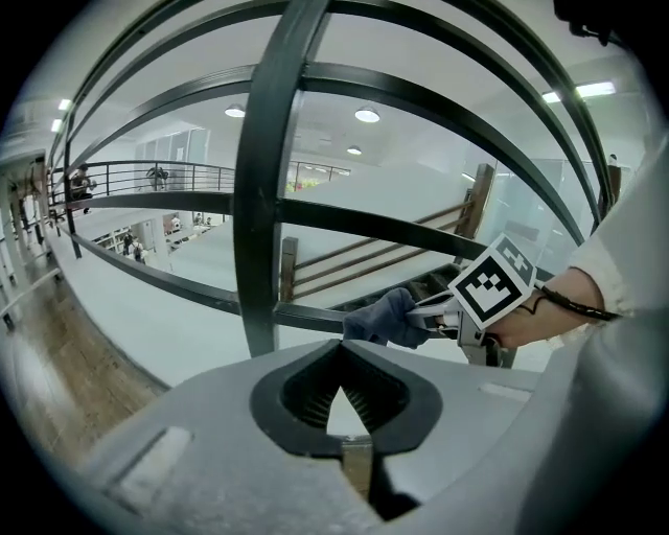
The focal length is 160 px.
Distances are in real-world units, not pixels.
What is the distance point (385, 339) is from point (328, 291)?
1705 mm

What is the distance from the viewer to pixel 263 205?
177mm

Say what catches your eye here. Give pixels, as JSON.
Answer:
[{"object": "handrail", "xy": [315, 315]}]

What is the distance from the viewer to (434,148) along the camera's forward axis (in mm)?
2499

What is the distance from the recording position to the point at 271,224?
18.8 centimetres

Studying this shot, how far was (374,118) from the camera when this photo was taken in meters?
2.519

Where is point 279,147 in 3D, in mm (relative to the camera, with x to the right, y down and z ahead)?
(-66, -131, 151)

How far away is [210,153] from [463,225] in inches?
274.09

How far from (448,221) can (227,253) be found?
2.713m

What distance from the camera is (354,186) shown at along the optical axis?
1.492 metres

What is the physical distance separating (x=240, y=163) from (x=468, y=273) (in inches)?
11.41

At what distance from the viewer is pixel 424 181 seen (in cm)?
143.6

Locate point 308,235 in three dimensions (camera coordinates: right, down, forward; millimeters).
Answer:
(-319, -302, 1700)

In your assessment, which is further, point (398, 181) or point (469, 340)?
point (398, 181)

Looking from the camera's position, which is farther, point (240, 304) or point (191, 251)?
point (191, 251)

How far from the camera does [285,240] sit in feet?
5.282

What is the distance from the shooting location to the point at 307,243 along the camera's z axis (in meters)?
1.734
